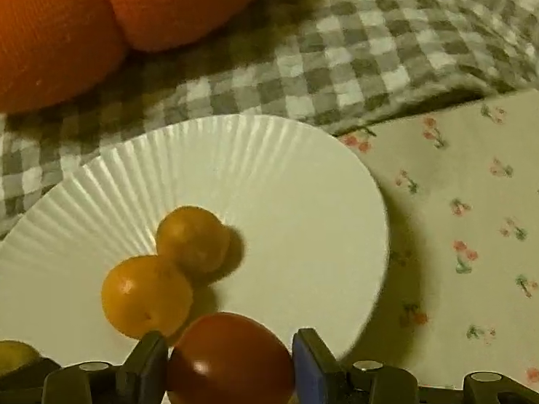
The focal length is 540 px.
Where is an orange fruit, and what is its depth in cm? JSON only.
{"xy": [147, 292], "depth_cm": 24.1}
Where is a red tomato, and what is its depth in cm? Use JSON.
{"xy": [231, 374], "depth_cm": 12.8}
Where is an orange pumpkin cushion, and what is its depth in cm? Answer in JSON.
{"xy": [33, 36], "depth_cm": 30.4}
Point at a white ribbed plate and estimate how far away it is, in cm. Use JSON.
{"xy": [304, 206], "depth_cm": 26.5}
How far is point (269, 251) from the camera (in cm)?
27.0
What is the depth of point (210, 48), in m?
0.36
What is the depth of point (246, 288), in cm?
26.6
